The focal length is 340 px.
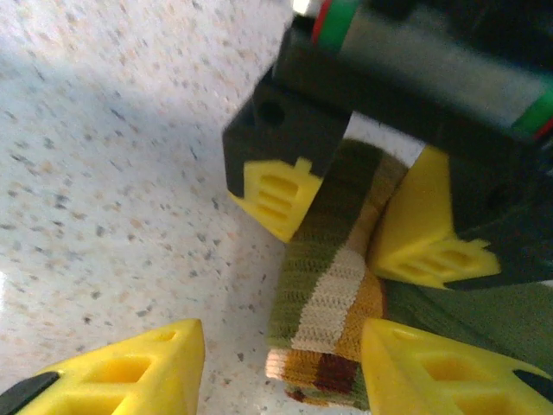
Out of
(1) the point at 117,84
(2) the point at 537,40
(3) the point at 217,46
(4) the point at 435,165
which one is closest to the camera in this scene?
(2) the point at 537,40

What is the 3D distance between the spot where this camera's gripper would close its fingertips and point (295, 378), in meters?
0.02

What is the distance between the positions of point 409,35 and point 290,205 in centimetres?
5.8

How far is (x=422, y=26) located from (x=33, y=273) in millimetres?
131

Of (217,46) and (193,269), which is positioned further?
(217,46)

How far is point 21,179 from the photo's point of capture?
12.1cm

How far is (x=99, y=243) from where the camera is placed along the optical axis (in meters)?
0.12

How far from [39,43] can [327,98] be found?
0.473ft

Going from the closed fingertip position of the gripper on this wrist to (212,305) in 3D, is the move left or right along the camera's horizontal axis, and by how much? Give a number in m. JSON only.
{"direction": "left", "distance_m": 0.026}

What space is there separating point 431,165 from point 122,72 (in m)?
0.13

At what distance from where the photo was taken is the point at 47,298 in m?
0.11

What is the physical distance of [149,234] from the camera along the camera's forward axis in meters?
0.13

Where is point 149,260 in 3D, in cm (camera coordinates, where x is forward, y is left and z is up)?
(12.6, 4.8, -1.9)

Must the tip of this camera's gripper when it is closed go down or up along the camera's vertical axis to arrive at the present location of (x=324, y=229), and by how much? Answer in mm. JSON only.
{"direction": "up", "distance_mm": 28}

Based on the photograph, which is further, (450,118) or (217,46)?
(217,46)

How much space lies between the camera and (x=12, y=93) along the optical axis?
0.426 feet

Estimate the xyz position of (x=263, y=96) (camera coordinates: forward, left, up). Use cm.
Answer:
(6.6, 0.3, 2.2)

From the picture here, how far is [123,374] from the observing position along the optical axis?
0.239ft

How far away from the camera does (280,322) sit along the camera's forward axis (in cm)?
10.9

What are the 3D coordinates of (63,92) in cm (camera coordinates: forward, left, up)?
(13.6, 8.7, 4.8)

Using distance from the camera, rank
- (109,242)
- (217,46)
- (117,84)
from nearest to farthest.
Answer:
(109,242)
(117,84)
(217,46)

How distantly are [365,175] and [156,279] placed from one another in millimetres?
86

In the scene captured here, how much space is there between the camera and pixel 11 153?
12.3cm

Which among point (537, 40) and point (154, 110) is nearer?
point (537, 40)

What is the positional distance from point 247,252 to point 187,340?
0.06 m

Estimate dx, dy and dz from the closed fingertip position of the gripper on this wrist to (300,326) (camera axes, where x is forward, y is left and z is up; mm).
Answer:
(12, -6, -1)

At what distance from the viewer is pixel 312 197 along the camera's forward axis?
3.44 inches
